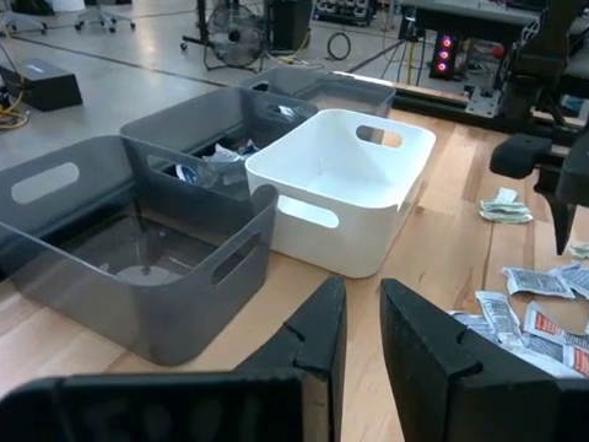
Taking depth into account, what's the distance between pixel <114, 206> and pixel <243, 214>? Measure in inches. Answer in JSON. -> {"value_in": 5.6}
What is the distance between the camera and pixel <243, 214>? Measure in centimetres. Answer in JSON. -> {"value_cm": 36.9}
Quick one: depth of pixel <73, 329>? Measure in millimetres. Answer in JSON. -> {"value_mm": 311}
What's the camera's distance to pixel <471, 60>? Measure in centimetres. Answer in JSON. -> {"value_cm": 327.4}
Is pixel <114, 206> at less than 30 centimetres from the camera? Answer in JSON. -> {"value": false}
